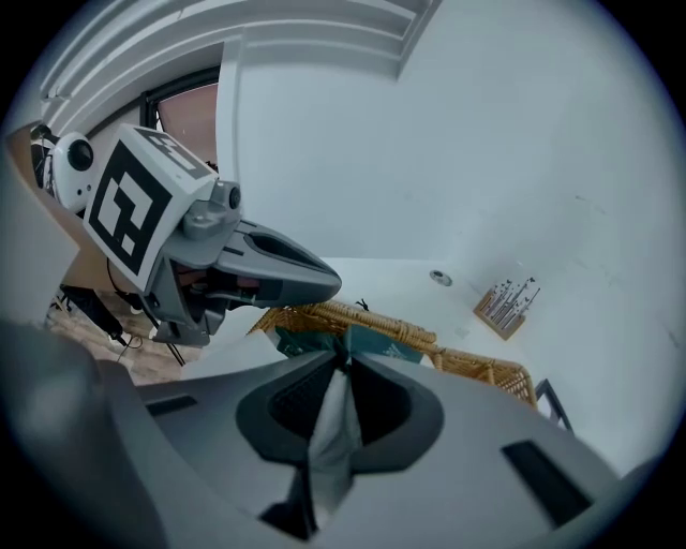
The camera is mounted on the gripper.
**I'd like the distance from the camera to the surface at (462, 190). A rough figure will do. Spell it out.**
Thirty-nine centimetres

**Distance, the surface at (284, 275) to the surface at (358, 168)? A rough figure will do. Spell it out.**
Ninety-two centimetres

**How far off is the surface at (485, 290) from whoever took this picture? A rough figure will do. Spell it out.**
Thirty-four centimetres

